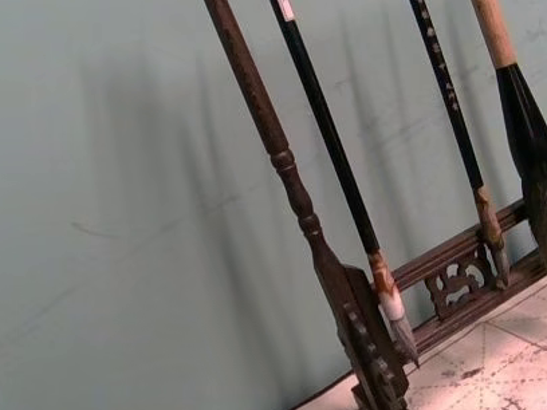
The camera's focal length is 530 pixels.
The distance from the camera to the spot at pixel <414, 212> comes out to 41.7 centimetres.
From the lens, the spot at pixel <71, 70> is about 32.6 centimetres away.
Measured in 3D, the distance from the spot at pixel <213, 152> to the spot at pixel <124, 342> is 14.3 centimetres.
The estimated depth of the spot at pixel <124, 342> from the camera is 36.4 centimetres.
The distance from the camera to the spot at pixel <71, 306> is 35.0 centimetres.
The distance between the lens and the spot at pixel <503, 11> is 41.7 centimetres.
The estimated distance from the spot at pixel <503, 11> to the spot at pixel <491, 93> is 6.6 centimetres.
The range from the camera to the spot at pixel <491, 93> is 42.3 centimetres.
